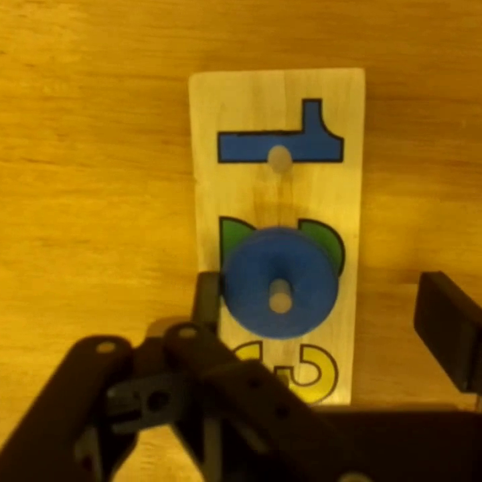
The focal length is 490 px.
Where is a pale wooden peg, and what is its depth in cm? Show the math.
Pixel: (280, 298)
Edge pixels: (280, 279), (280, 313)
Span in pixels = 313 - 279 = 34 px
True span ≈ 1.1 cm
Depth = focal length · true span / span in pixels = 490 · 1.1 / 34 = 15.9 cm
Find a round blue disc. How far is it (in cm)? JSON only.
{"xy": [310, 287], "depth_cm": 16.0}
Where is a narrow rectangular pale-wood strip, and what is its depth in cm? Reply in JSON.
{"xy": [276, 88], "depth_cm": 16.0}
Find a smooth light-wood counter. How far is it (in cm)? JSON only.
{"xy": [9, 201], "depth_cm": 17.8}
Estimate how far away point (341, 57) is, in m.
0.157
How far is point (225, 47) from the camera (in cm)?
15.8
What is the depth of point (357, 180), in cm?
16.5
